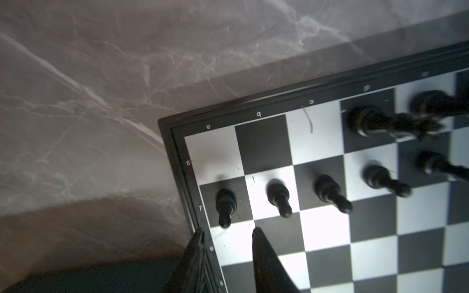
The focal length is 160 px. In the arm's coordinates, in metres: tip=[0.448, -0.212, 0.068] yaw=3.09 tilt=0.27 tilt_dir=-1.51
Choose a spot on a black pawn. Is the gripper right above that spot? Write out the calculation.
Black pawn: pixel (225, 203)
Where the gripper would land: (228, 222)
Offset right in the picture ≈ -0.002 m
Offset up in the picture ≈ 0.005 m
Picture right, in the arm's axes = (cos(yaw), sin(yaw)) = (cos(3.09), sin(3.09)) = (-0.999, 0.052)
Picture up, in the arm's axes = (-sin(yaw), cos(yaw)) = (-0.052, -0.999)
Move = offset right * picture right + offset up * picture up = -0.002 * (-0.999, 0.052) + 0.005 * (-0.052, -0.999) = (0.002, -0.005) m
New position = tip + move = (0.448, -0.212) + (0.002, -0.005) = (0.450, -0.217) m
Distance to move = sqrt(0.002^2 + (-0.005)^2) = 0.005 m
Lined up (within 0.02 m)? 0.005 < 0.02, so yes
